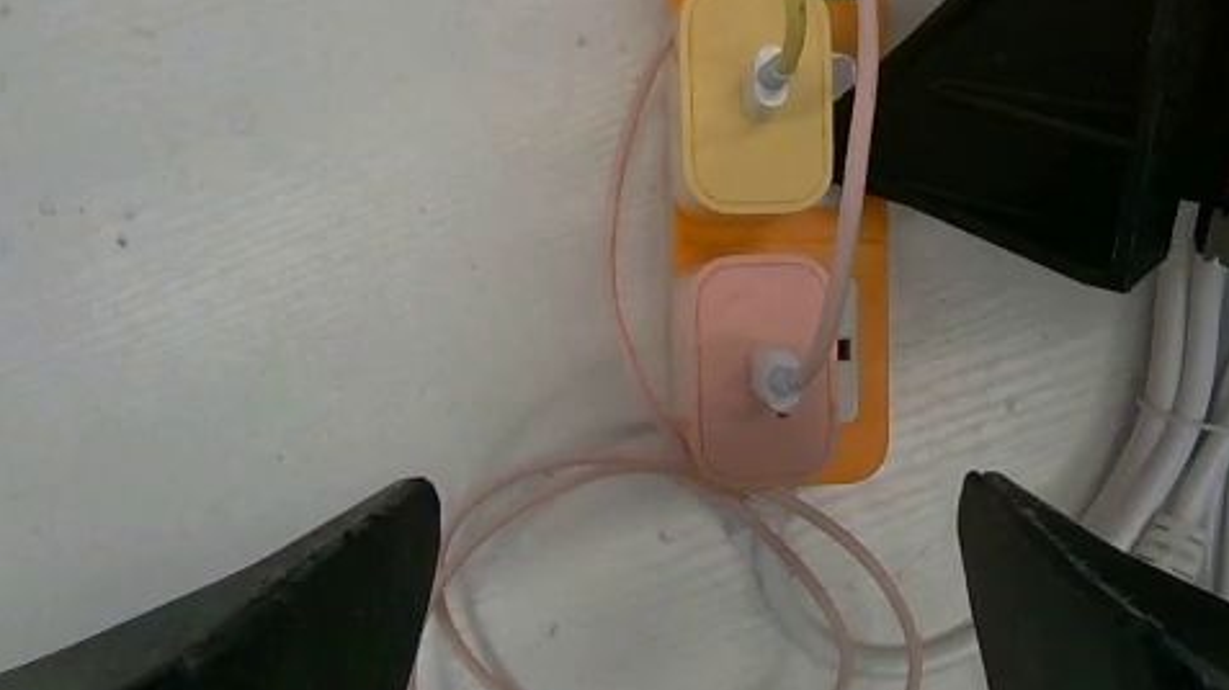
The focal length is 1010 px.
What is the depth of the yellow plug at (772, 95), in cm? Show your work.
Actual size ~ 2.7 cm
Endpoints: (681, 95), (833, 95)
Apparent size = 833 - 681 = 152 px
Depth = focal length * actual size / apparent size = 1010 * 2.7 / 152 = 17.9 cm
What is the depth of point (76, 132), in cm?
23.2
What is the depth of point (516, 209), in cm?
24.6
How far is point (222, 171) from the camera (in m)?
0.237
